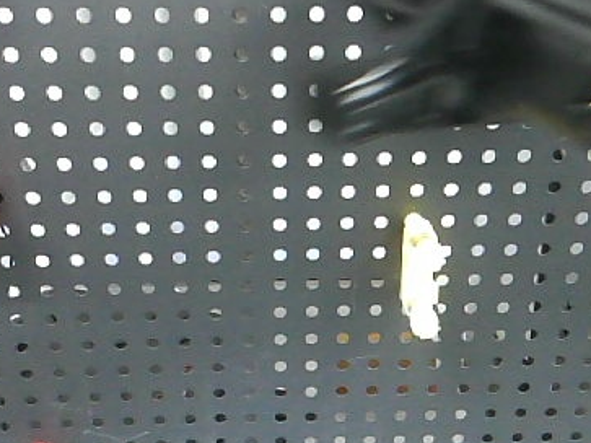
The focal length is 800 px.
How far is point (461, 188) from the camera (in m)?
0.37
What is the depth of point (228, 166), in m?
0.36
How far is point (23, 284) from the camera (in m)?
0.38
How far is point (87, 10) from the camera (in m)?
0.33
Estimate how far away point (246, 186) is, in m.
0.36
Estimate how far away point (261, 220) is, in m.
0.37
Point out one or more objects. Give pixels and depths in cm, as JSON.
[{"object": "black perforated pegboard panel", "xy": [98, 329], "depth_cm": 39.1}]
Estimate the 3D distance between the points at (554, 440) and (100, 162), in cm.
27.8
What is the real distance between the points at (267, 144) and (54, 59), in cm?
9.7
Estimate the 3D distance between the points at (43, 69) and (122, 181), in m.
0.06
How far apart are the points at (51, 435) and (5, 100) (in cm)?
17.6
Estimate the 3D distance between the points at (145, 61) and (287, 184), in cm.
8.2
